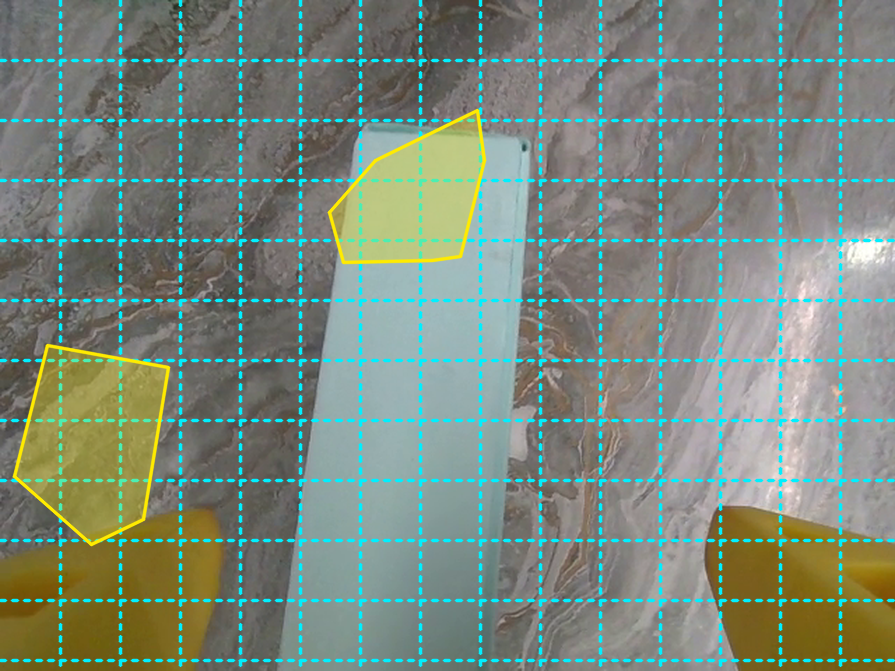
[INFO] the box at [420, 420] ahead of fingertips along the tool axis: 0.03 m.
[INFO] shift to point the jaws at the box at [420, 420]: 0.01 m left, 0.01 m up.
